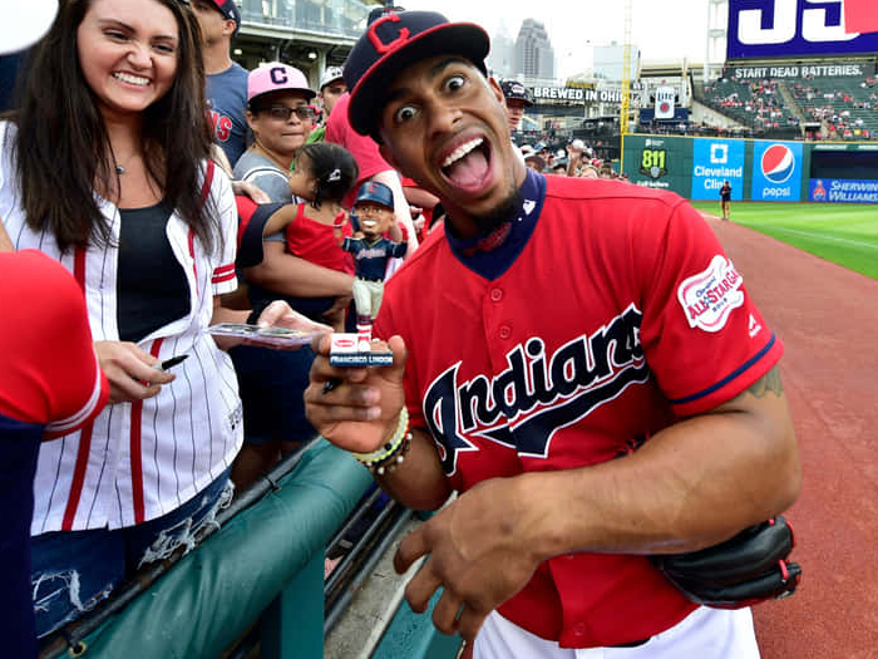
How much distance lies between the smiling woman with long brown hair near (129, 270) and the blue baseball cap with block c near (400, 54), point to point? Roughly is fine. 47 cm
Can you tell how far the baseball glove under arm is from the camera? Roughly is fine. 83 cm
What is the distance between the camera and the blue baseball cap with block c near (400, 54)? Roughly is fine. 97 cm
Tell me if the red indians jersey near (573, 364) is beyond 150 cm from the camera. no
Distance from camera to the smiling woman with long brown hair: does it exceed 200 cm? no
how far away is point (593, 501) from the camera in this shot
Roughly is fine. 74 cm
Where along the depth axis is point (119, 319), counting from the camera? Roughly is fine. 103 cm
